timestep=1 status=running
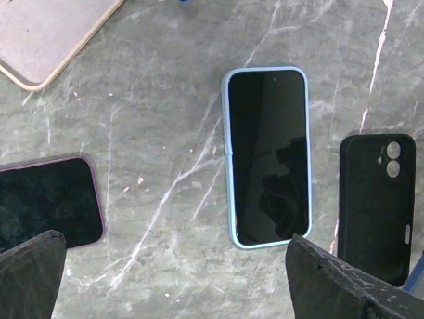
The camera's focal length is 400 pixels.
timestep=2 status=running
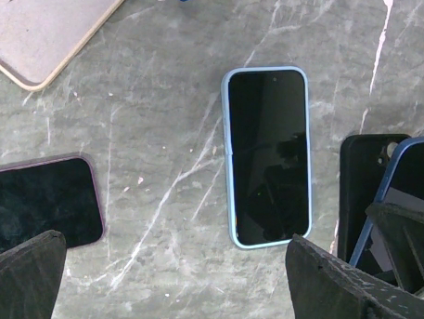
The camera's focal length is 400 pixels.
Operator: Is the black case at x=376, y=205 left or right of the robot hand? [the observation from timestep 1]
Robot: right
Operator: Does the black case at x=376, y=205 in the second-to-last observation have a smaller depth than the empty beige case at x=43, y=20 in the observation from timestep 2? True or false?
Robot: false
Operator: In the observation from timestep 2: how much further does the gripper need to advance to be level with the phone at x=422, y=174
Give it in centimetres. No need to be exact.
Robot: approx. 16 centimeters
